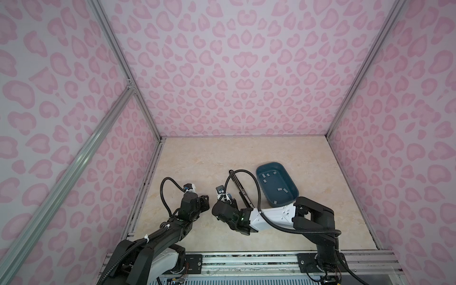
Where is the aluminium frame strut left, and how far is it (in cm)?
(72, 176), 57.6 cm
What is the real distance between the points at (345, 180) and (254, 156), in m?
0.551
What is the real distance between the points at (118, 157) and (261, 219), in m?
0.748
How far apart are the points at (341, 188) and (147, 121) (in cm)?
121.8
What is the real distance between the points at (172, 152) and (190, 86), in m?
0.441
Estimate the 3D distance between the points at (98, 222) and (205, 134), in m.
0.756
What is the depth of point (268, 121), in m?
1.178
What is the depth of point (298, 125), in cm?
121.2
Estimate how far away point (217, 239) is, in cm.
81.6
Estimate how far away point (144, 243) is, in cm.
47.5
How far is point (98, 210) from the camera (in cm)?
74.9
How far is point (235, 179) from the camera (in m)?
0.989
